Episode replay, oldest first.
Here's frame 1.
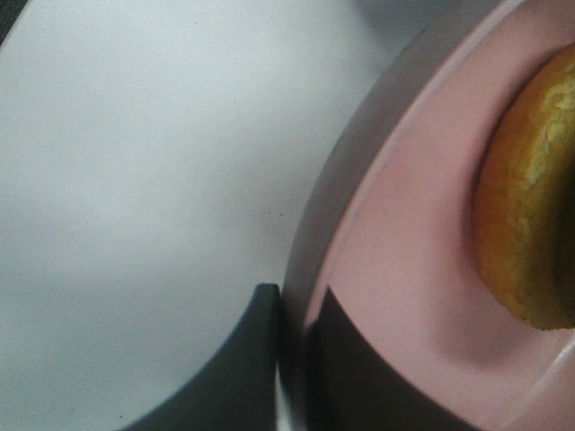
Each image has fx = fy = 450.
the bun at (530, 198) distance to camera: 5.2 in
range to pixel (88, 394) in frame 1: 8.1 in
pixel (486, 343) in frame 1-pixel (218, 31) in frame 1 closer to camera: Pixel (486, 343) in frame 1
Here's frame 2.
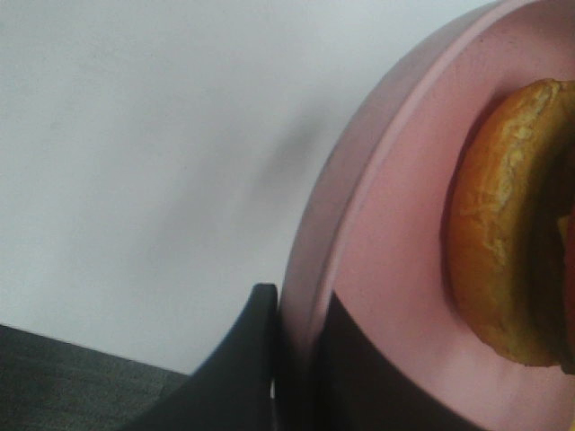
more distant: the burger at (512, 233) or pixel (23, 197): Pixel (23, 197)
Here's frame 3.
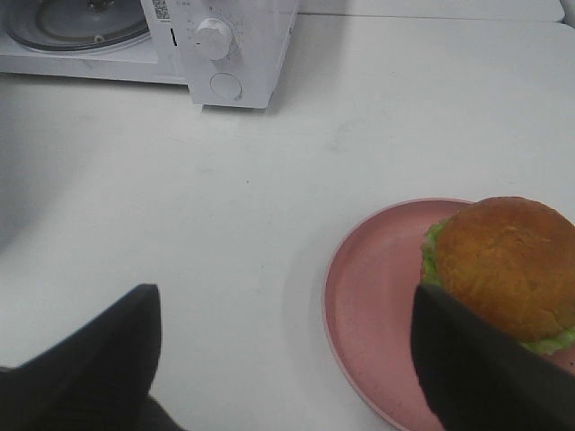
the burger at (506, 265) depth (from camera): 10.4 in
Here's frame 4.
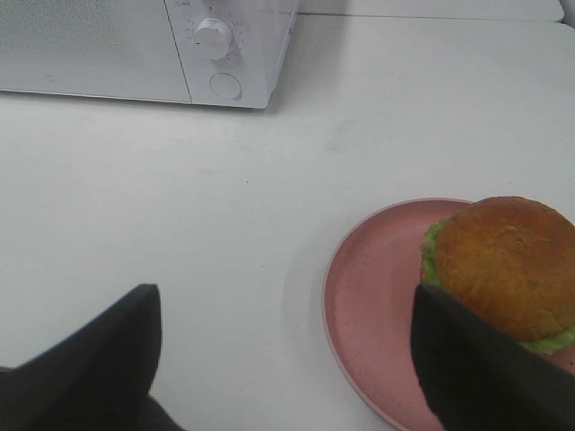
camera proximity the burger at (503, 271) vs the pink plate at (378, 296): The burger
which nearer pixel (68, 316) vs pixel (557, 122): Pixel (68, 316)
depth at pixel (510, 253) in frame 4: 10.6 in
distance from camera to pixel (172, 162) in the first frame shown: 7.9 in
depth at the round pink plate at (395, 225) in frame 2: 5.5 in
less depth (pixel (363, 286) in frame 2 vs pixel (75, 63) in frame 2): Pixel (363, 286) in frame 2
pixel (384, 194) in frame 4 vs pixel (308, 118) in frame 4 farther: Pixel (308, 118) in frame 4
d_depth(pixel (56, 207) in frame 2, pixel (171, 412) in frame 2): 5.6 in
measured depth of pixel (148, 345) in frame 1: 8.4 in
